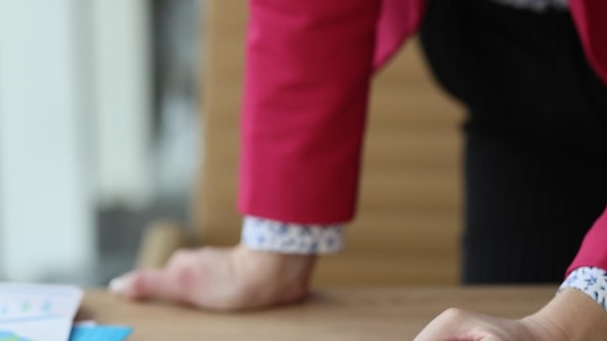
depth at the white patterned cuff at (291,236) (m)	1.5
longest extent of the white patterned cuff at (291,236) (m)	0.1
